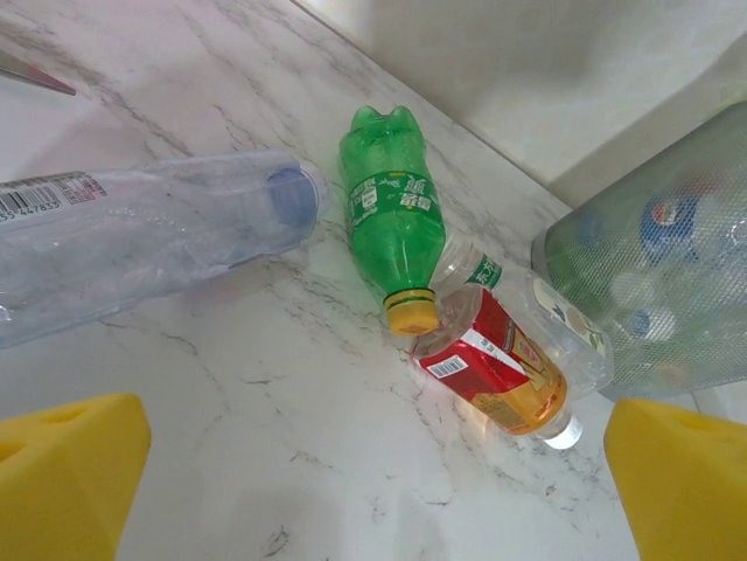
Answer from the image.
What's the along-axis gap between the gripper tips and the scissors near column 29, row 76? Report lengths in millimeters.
162
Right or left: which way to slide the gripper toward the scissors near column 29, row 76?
left
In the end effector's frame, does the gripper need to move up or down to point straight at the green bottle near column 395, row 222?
down
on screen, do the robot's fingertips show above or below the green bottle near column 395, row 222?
below
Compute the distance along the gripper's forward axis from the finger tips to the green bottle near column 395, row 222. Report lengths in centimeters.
18.7
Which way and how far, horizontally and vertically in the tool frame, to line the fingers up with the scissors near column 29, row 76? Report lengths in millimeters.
left: 166 and up: 50
